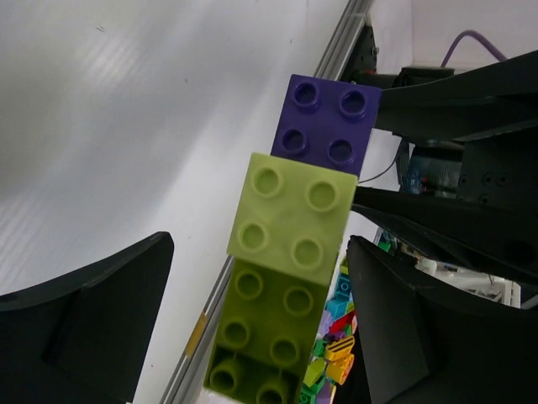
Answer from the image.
With respect to the picture, does the long lime green lego at (292, 215) head down or up to reach the purple lego at (328, 117)?
A) down B) up
B) up

Pick left or right: where is the gripper relative to the long lime green lego at (292, 215) in the picture?
A) right B) left
B) left

How should the gripper move sideways to line up with the purple lego at (328, 117): to the left or to the right?
A) left B) right
B) right

